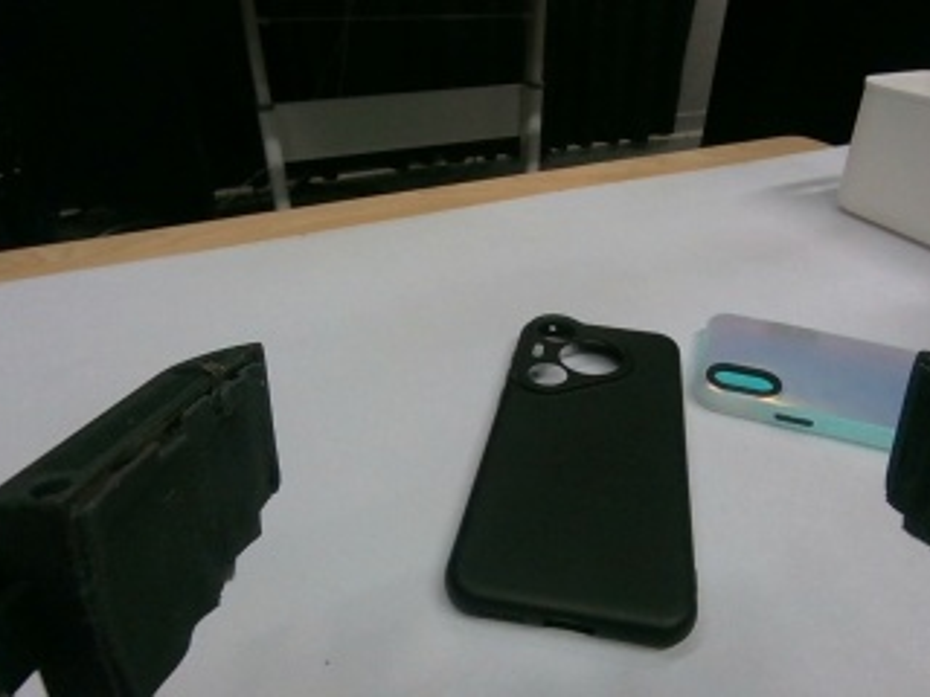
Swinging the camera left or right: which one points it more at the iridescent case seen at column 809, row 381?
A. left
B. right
B
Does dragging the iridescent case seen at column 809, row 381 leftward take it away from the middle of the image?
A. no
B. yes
A
